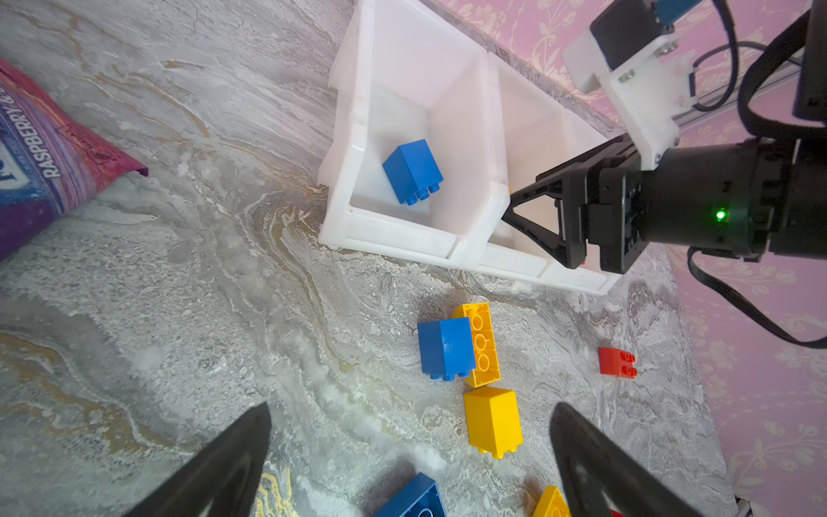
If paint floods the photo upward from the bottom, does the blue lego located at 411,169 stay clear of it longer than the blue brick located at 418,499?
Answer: yes
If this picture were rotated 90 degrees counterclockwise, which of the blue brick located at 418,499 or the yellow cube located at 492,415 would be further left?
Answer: the yellow cube
